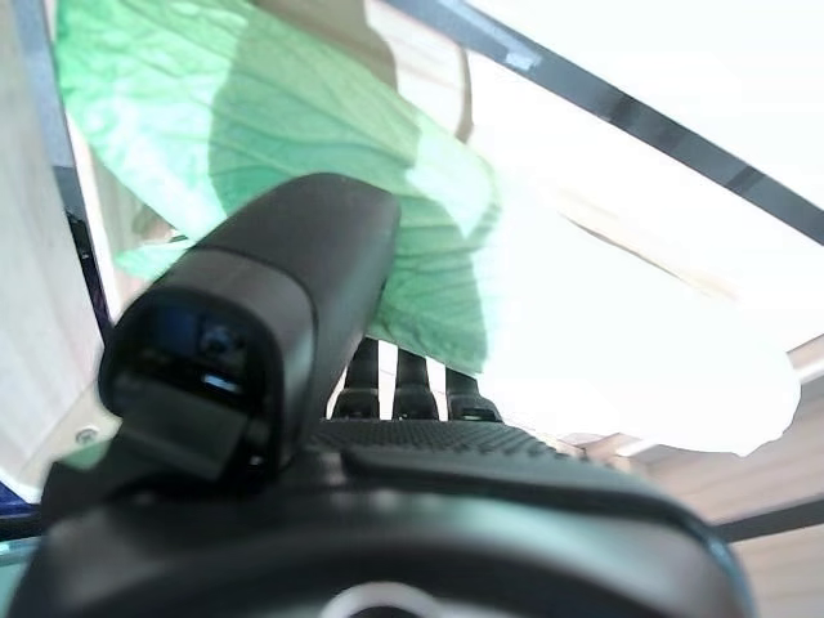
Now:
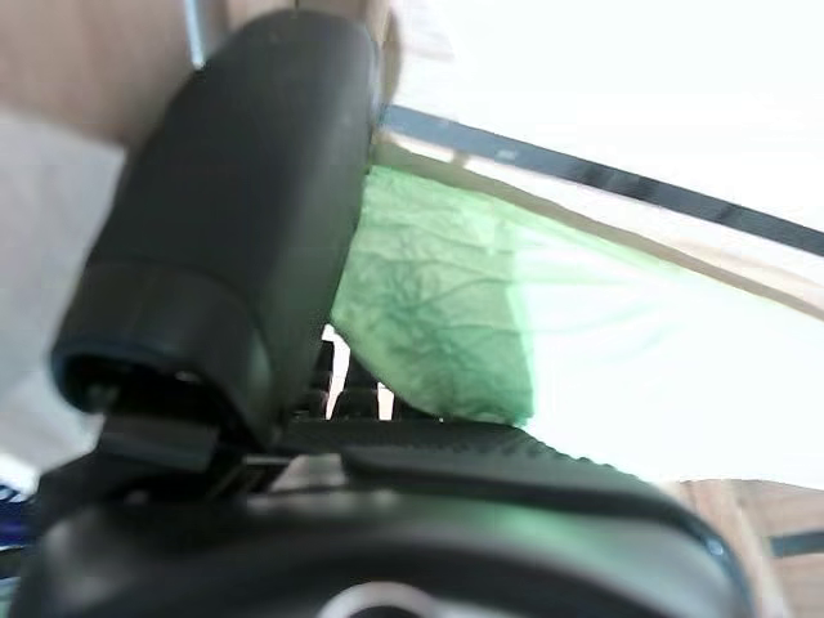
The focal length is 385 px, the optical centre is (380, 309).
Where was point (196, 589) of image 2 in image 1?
on the gripper
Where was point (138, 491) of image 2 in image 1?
on the gripper
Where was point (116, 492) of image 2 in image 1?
on the gripper
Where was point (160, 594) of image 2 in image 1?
on the gripper
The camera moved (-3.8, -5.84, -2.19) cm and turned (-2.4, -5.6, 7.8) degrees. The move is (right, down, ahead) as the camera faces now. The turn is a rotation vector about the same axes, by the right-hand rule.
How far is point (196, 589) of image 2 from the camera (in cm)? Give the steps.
Match in image 1: it moves with the camera, so can't triangulate
Depth by eye ≈ 4.0 cm
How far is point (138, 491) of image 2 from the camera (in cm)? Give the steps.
Match in image 1: it moves with the camera, so can't triangulate
Depth by eye ≈ 5.0 cm
